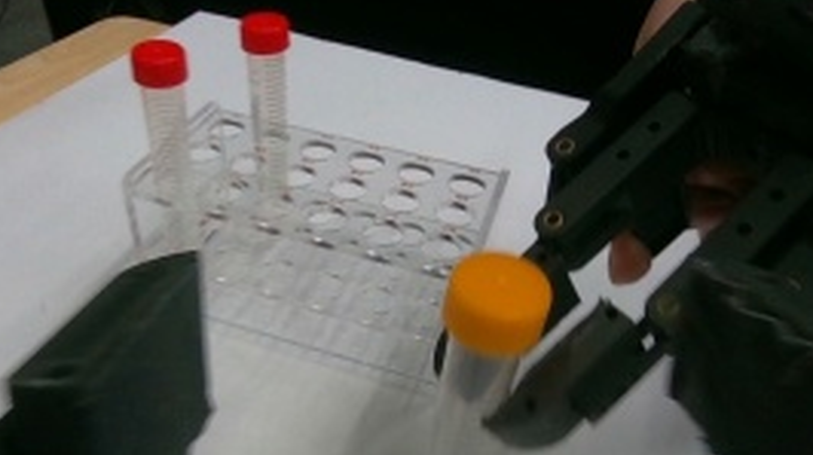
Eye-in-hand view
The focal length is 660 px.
If paint floods the photo upward from the bottom, does the orange cap at (499, 288) stay clear of it longer than the red cap at (160, 71)?
=> no
Using clock directions with 12 straight ahead, is the red cap at (160, 71) nearer 9 o'clock or 3 o'clock for someone in front of the camera facing it?
=> 3 o'clock
A robot ignoring depth compares the image sizes of the red cap at (160, 71) and the orange cap at (499, 288). Would it overestimate or underestimate the true size of the orange cap at (499, 288) relative to the red cap at (160, 71)?
=> overestimate
If a sheet slid horizontally across the camera's lens and covered the red cap at (160, 71) before the orange cap at (499, 288), which side did it come in from, right or left?
=> left
